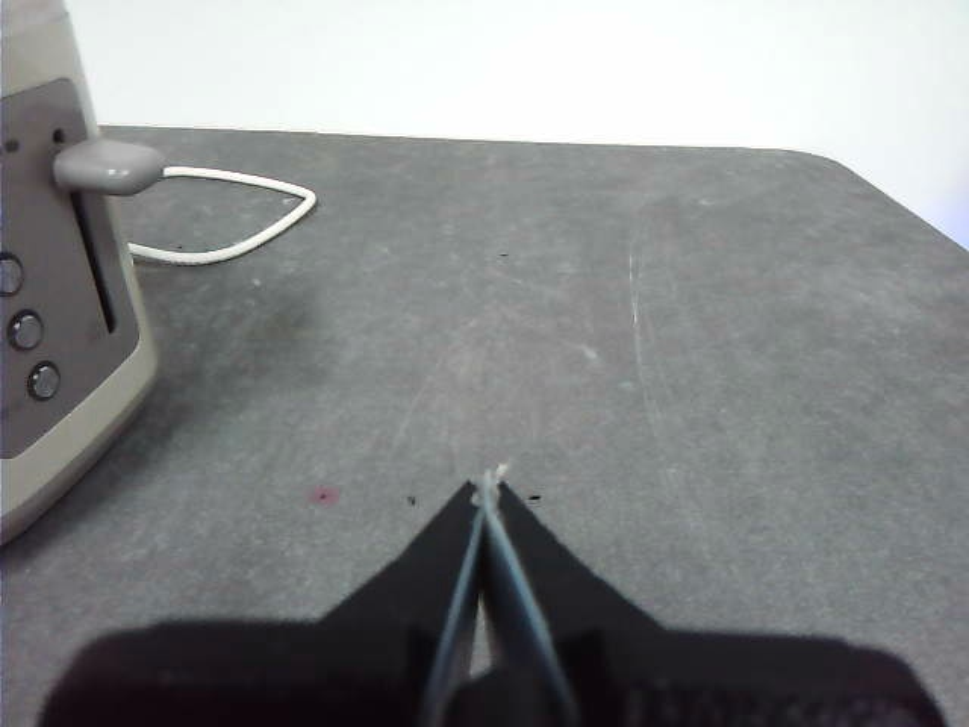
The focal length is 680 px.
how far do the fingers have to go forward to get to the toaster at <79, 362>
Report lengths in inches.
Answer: 5.0 in.
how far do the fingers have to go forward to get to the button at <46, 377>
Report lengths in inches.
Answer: 4.4 in.
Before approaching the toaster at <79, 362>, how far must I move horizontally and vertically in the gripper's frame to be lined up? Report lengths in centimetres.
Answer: Go 15.8 cm left and 2.2 cm down.
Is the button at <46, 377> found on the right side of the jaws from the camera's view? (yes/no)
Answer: no
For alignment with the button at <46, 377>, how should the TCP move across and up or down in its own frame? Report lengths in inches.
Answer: Go 6.3 in left and 0.8 in down.
